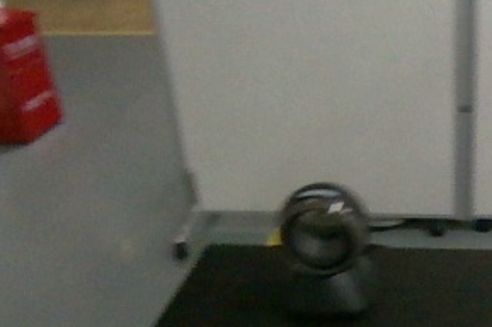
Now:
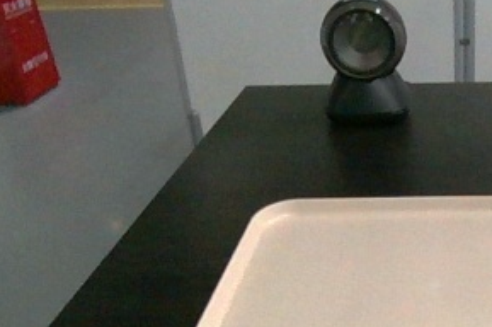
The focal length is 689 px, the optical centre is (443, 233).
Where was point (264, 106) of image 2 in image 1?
[223, 278]
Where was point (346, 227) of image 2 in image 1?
out of view
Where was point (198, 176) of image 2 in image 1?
out of view
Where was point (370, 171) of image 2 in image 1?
out of view
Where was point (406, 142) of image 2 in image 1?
out of view
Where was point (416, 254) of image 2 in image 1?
out of view
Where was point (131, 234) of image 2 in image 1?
out of view
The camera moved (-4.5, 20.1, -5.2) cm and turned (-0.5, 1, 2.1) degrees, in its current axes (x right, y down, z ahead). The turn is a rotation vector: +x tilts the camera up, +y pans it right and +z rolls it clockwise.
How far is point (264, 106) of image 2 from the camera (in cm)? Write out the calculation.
Same point in image 1: (223, 278)
Lens distortion: small
With the camera's turn undone = (223, 278) rotated by (0.5, -1, -2.1) degrees = (212, 280)
Parallax in y = 280 − 106 = 174 px
Pixels from centre = 280 − 233 = 47 px
Depth = (focal length × move down − pixels from centre × move ahead) / parallax = (689 × 20.1 − 47 × (-5.2)) / 174 = (13848.9 − (-244.4)) / 174 = 14093.3 / 174 = 81.0 cm
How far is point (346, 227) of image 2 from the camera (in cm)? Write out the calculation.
Same point in image 1: out of view, so can't triangulate
Depth by eye ≈ 56.1 cm
